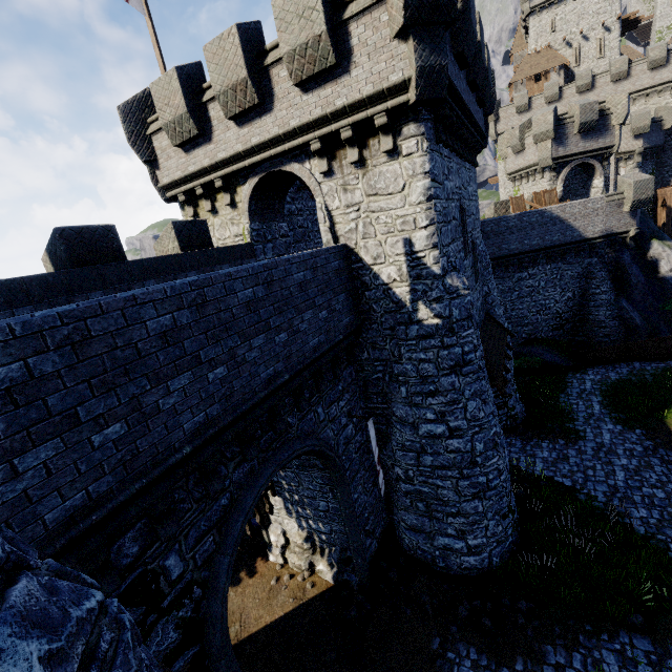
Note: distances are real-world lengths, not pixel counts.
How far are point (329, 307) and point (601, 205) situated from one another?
23.3 metres

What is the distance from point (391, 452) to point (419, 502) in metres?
1.91

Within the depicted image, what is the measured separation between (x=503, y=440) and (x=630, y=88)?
46.6 m

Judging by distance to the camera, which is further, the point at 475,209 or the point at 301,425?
the point at 475,209

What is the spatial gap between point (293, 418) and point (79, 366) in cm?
516

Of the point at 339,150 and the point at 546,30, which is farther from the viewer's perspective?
the point at 546,30

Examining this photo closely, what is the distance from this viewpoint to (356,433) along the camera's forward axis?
37.7ft

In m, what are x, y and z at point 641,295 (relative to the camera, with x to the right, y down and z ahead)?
(20.96, -2.78, 23.09)

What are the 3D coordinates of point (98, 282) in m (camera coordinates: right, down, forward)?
(-5.41, -1.21, 7.64)

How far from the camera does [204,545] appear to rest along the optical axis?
20.1 feet

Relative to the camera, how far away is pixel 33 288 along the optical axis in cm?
663

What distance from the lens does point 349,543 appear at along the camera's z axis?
10914 mm

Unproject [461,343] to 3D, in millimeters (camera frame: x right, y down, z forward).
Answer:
(3694, 232, 9891)

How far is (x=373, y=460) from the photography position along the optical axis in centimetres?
1259

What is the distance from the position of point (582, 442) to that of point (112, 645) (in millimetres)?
18729

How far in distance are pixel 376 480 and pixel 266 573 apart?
5.55m

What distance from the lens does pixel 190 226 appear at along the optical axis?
1052 cm

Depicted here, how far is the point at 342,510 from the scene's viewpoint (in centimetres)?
1055

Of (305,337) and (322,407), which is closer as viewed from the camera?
(305,337)

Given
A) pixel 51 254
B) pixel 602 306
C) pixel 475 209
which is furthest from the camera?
pixel 602 306

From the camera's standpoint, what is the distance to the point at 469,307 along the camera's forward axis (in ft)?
32.6

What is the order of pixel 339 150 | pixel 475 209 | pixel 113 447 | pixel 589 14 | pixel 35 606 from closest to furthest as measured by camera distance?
1. pixel 35 606
2. pixel 113 447
3. pixel 339 150
4. pixel 475 209
5. pixel 589 14

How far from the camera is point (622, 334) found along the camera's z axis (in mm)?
23516
